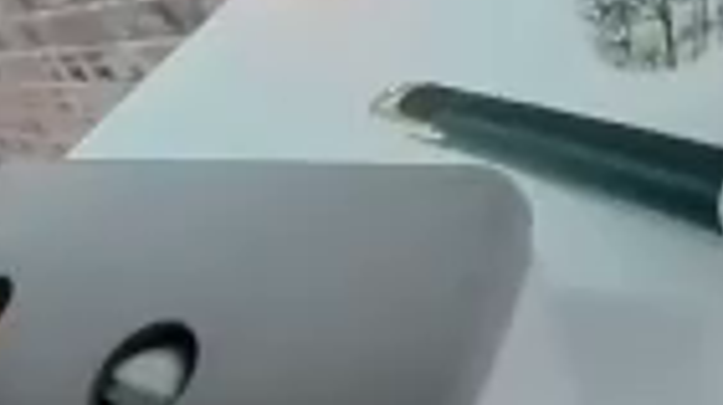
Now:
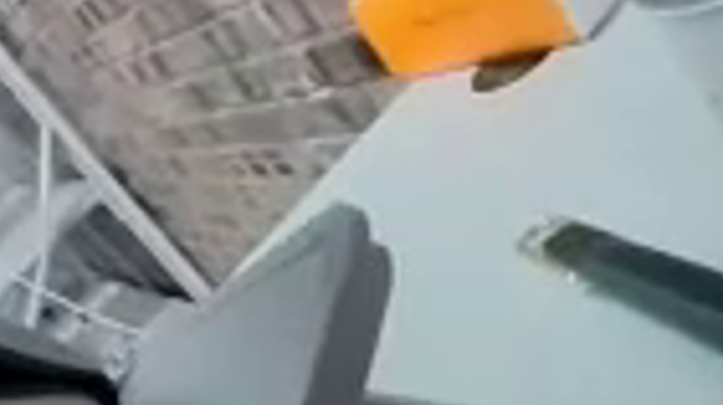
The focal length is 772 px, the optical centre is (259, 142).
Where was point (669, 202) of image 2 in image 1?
[513, 67]
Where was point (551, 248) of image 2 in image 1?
[404, 107]
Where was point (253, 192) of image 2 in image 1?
[69, 95]
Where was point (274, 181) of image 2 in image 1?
[92, 84]
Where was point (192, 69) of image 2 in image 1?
out of view
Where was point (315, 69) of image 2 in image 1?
out of view
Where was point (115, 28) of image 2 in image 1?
out of view
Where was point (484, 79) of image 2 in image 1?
out of view
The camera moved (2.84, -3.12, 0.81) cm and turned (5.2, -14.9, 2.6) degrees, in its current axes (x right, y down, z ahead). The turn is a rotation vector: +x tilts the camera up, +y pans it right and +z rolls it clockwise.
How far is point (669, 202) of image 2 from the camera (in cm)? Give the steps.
Match in image 1: (513, 67)
Lens distortion: too large to triangulate
Depth by eye: about 25.9 cm
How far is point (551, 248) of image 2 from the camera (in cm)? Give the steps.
Match in image 1: (404, 107)
Lens distortion: too large to triangulate
Depth by eye: about 26.7 cm
